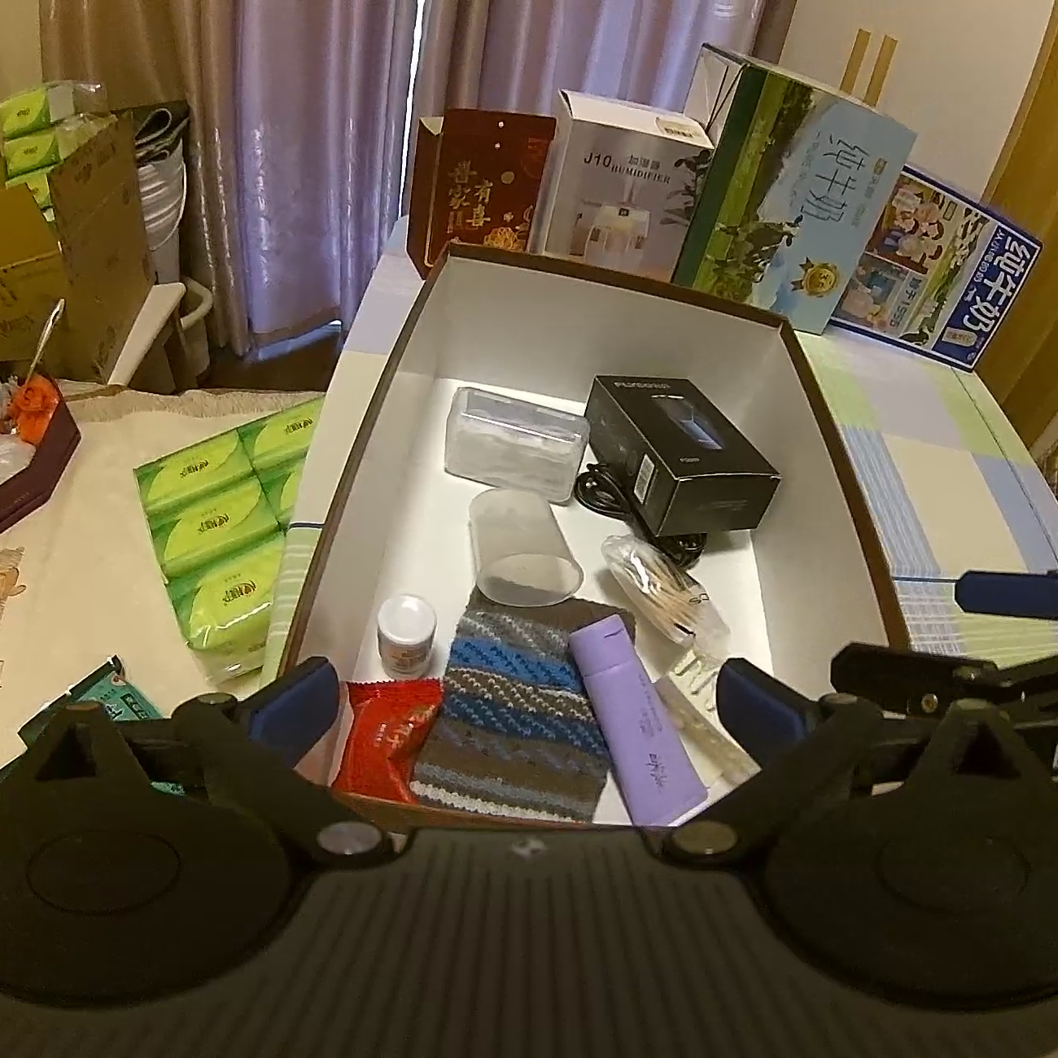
Of the two ends of the x-interval covering the small white bottle at (408, 636) and the purple tube, which, right or left, is set by the purple tube? Answer: right
With scissors working up from the picture's bottom, which of the translucent cup or the red packet at (390, 737) do they reach first? Answer: the red packet
Would shifting the purple tube a little to the right in the picture bring it closer to the small white bottle at (408, 636) there? Answer: no
